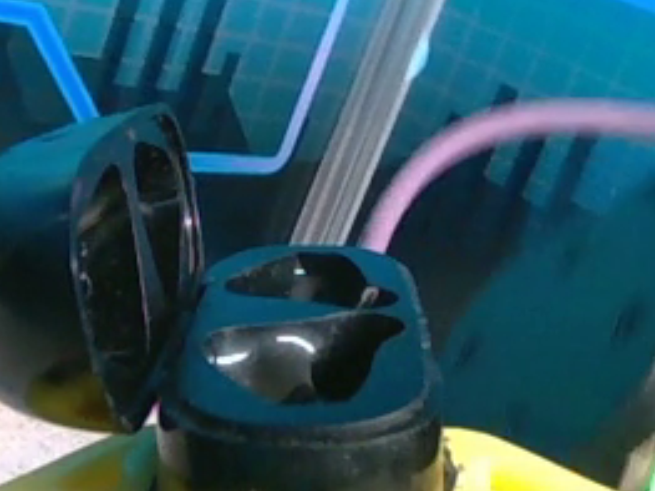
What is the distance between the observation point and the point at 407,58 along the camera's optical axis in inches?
36.56

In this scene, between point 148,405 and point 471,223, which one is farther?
point 471,223

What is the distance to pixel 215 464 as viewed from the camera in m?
0.064

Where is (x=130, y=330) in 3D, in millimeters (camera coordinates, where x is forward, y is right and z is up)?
(79, -16, -7)

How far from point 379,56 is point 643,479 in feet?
2.678

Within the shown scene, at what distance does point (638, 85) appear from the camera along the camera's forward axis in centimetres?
80.8

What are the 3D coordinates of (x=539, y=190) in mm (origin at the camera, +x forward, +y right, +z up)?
(870, 188, 50)

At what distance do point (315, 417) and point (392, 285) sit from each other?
26 millimetres

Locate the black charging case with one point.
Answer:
(292, 390)

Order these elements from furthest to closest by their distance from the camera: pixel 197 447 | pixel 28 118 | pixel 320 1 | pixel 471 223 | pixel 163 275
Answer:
1. pixel 471 223
2. pixel 320 1
3. pixel 28 118
4. pixel 163 275
5. pixel 197 447

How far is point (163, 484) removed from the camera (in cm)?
6.9

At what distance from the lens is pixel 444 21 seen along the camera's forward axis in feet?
3.009

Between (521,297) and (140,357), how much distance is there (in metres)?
0.123

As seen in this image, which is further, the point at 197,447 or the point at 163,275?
the point at 163,275

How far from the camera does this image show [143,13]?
0.723 m

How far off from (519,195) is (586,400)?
2.425 ft

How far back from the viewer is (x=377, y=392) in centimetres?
6.8

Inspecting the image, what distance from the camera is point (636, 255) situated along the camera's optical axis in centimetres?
17.2
